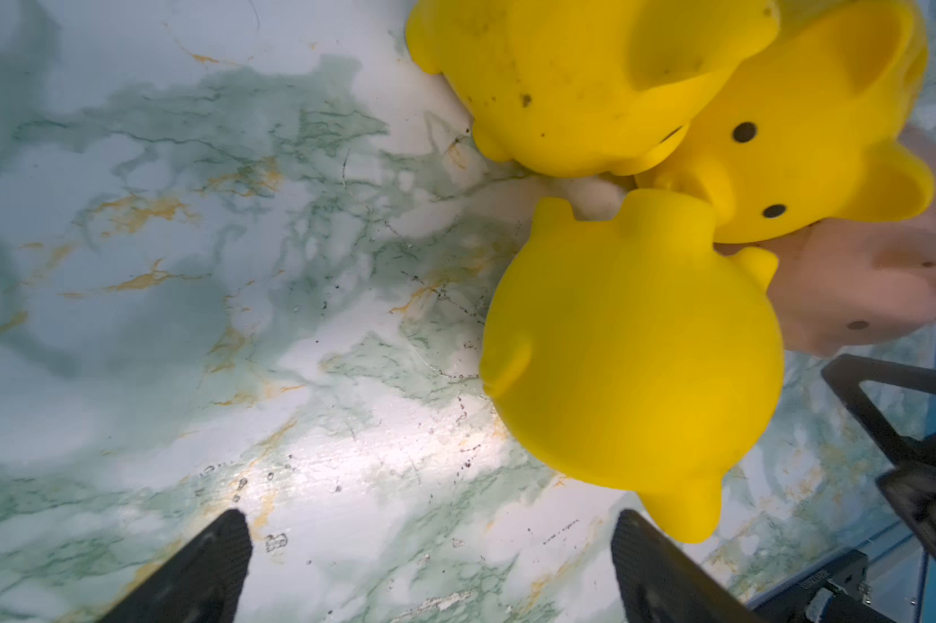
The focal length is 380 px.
how far is the yellow pig at pixel (583, 82) off the gripper centerline, left or right? Measure in centimetres. No need to be exact.
=> 5 cm to the right
how far is the pink pig at pixel (856, 288) off the gripper centerline, left or right? Measure in centimetres. No need to be exact.
=> 22 cm to the right
In the wrist camera image, does the gripper need to move up or down to point straight at the yellow pig at pixel (583, 82)?
=> up
Given the gripper's current pointing direction, how far ahead of the fingertips is the pink pig at pixel (856, 288)? Measure in centimetres. No need to be exact.
=> 11 cm
